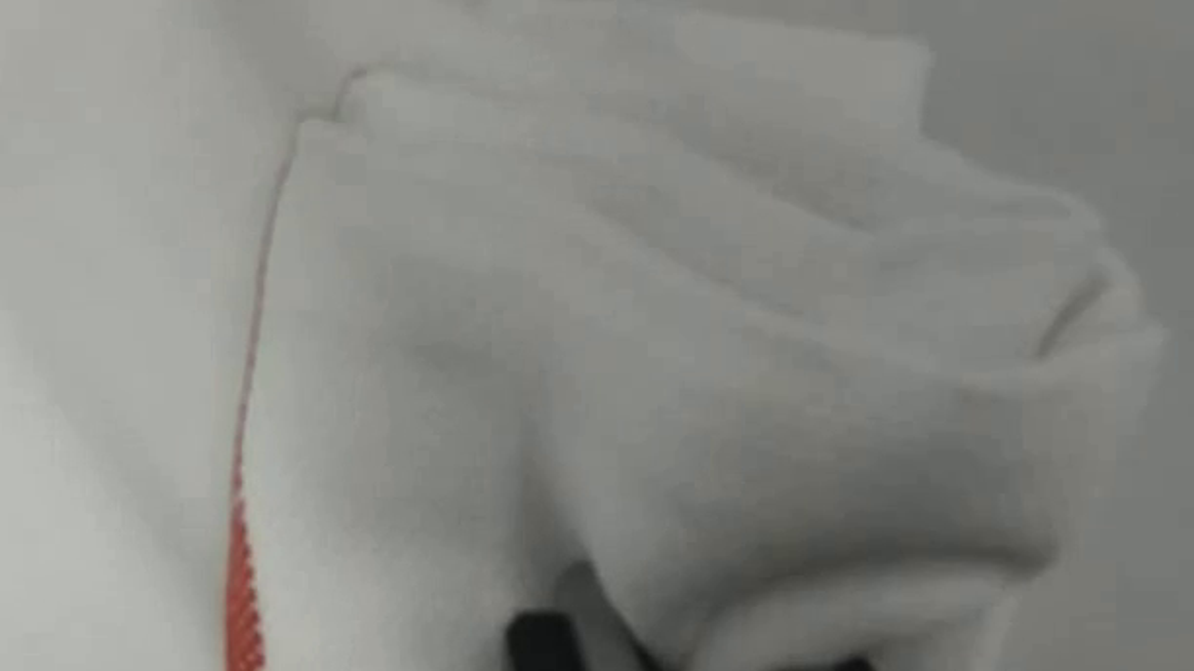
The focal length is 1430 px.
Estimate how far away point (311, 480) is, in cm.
17.5
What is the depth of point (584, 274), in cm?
16.2
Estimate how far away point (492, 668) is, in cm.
16.5
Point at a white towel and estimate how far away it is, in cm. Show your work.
Pixel: (697, 344)
Opposite edges: (245, 405), (1103, 470)
Size in the image = √((1103 - 245)² + (470 - 405)²) = 860 px
Actual size ≈ 9.8 cm
Depth = focal length · actual size / size in the image = 1430 · 9.8 / 860 = 16.3 cm
